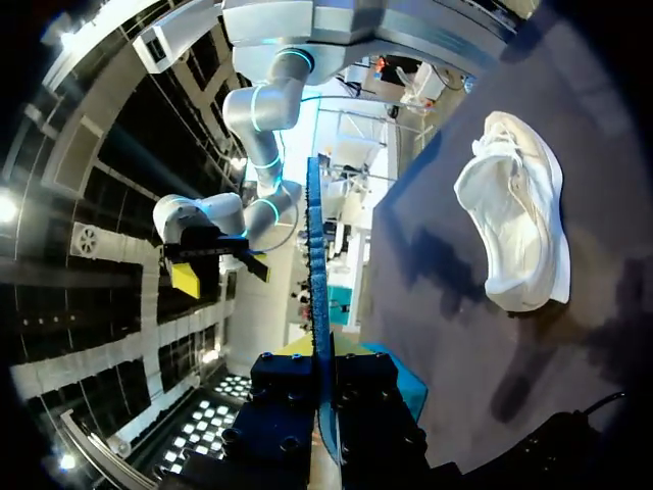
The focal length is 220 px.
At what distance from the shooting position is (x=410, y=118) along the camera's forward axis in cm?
232.8

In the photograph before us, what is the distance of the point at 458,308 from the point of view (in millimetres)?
350

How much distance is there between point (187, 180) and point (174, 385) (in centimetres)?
650.2

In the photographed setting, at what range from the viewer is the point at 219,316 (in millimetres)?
7401

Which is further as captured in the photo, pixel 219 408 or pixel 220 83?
pixel 219 408

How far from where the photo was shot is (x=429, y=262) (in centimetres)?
49.8

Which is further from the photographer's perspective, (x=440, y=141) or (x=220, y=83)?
(x=220, y=83)

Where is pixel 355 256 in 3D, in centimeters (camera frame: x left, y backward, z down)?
(-24.5, -170.0, 5.3)

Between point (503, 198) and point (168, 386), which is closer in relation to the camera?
point (503, 198)

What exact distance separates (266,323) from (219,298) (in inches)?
79.92

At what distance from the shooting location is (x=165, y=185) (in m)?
4.25

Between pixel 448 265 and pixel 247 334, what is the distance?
8.61 m

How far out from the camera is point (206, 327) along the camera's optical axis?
6.74m

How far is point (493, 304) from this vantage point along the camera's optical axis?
0.846ft

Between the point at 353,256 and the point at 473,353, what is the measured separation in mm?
1497

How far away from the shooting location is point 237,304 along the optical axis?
7.68m

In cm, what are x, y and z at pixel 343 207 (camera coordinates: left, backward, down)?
(-44.5, -506.5, -100.8)

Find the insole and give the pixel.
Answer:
(317,296)

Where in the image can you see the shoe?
(515, 230)
